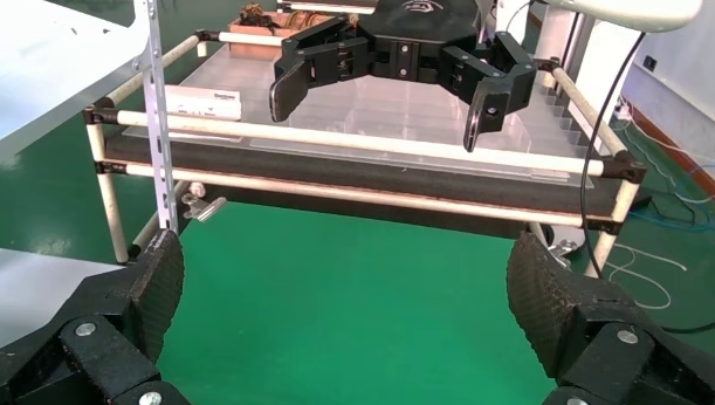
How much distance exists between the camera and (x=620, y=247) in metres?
2.262

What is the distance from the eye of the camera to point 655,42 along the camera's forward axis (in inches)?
133.29

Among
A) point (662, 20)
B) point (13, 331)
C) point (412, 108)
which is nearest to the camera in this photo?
point (662, 20)

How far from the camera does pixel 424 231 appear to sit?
81.2 cm

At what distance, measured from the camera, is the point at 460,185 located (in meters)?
1.007

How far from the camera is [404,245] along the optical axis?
30.44 inches

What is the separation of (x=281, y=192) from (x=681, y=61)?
299.7 centimetres

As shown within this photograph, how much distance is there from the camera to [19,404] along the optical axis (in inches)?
3.49

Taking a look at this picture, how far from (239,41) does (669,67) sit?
2.813 m

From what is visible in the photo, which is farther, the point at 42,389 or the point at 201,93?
the point at 201,93

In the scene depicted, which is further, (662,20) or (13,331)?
(13,331)

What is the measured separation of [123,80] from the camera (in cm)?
57.2

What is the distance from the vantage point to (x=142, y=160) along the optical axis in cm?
104.8

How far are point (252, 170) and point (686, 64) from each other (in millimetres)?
2991

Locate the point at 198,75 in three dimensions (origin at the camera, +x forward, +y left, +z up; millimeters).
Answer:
(1286, 409, 325)

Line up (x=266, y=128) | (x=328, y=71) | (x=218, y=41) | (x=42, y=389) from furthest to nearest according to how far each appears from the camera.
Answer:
(x=218, y=41), (x=266, y=128), (x=328, y=71), (x=42, y=389)

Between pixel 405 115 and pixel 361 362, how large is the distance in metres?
0.732

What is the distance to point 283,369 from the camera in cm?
55.4

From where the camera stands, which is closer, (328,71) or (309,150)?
(328,71)

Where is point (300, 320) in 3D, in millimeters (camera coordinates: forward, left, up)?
(619, 71, -145)

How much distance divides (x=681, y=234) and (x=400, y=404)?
2.338m

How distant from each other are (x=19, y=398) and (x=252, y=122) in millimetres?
1020

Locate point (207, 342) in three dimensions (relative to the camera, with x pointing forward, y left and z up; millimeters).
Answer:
(571, 173, -161)
